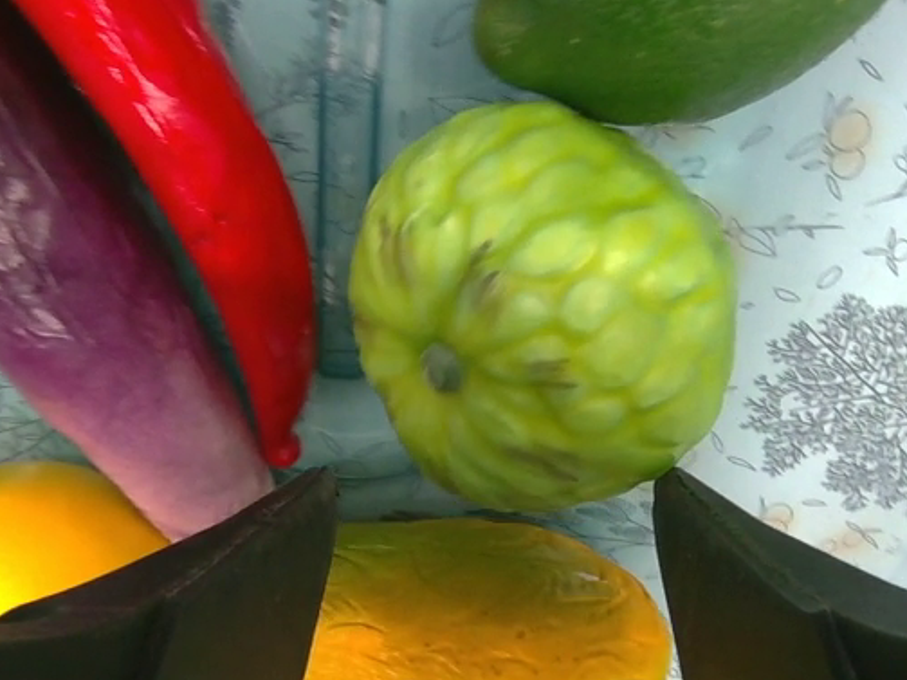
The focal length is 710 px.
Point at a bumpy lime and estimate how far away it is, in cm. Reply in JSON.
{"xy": [545, 305], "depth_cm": 10.7}
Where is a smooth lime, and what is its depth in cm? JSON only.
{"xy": [680, 26], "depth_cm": 10.8}
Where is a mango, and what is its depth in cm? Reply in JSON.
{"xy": [482, 648], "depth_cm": 16.2}
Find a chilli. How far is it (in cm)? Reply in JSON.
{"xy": [157, 152], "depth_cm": 13.0}
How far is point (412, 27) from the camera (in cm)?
15.7
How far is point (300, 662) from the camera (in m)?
0.124
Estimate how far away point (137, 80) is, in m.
0.124
